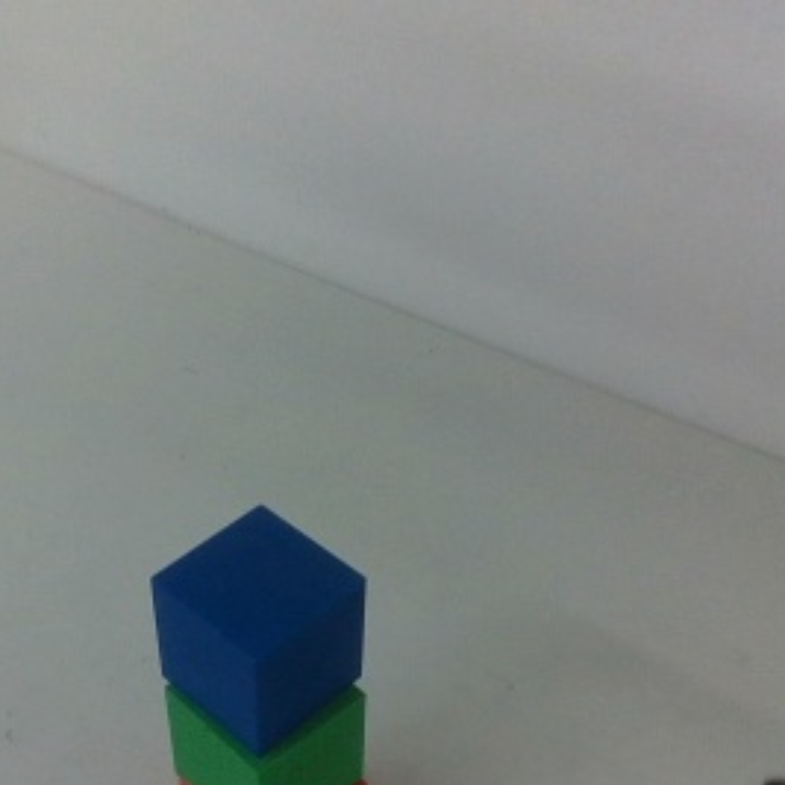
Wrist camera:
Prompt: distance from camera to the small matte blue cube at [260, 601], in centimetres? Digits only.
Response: 41.4

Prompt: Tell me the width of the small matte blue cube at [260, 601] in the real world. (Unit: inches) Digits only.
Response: 2.8

